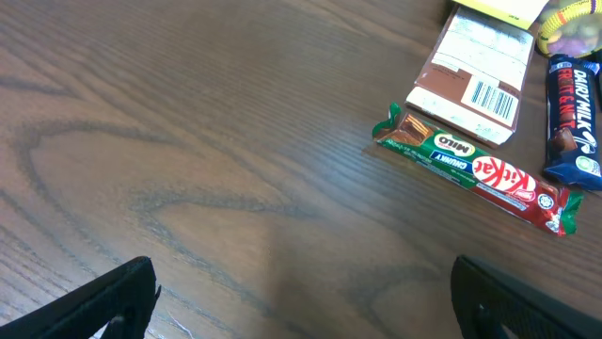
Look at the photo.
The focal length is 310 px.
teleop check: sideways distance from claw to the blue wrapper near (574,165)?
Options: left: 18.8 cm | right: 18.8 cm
right: 18.8 cm
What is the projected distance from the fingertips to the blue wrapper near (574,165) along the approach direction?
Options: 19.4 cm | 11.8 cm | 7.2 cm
11.8 cm
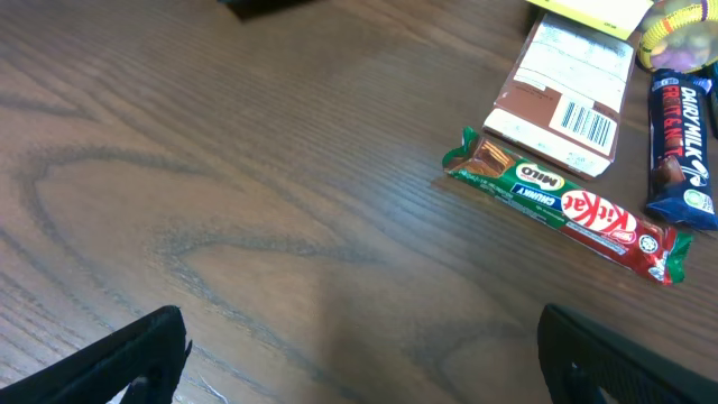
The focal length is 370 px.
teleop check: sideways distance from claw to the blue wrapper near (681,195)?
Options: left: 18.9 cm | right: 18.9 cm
right: 18.9 cm
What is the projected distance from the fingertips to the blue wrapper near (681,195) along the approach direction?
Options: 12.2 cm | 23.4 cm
12.2 cm
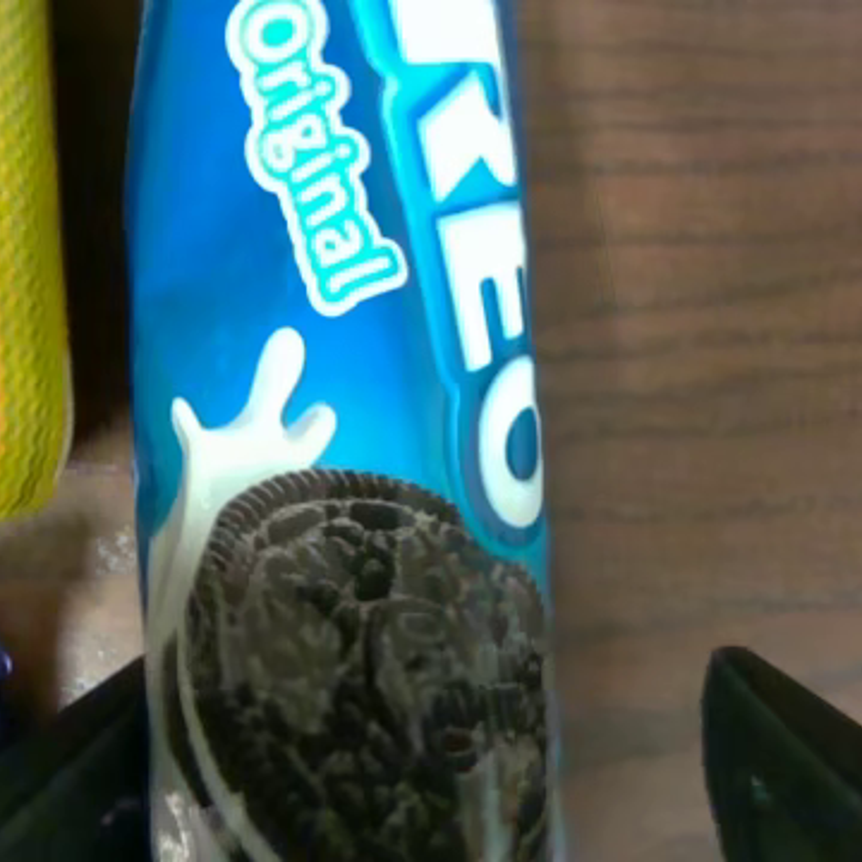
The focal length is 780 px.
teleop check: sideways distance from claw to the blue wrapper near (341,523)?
left: 0.8 cm
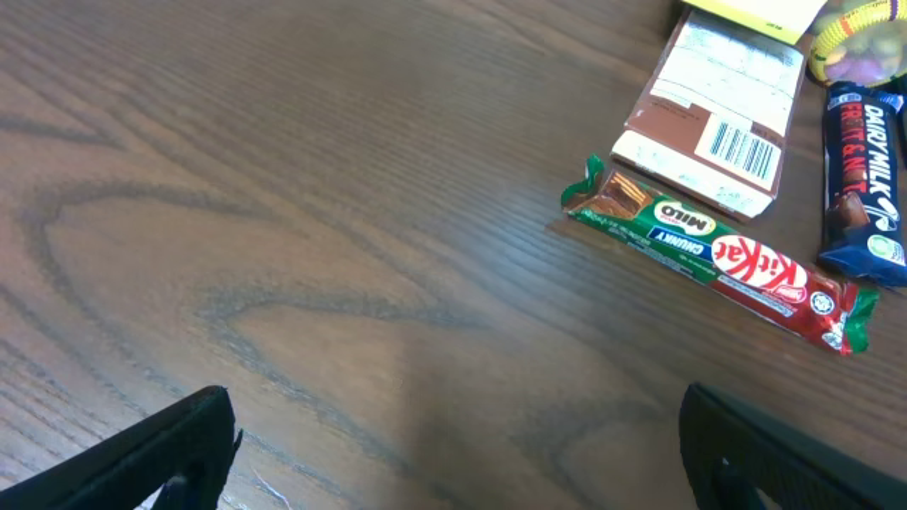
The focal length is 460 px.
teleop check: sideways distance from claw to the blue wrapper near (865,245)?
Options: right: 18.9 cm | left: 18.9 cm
right: 18.9 cm
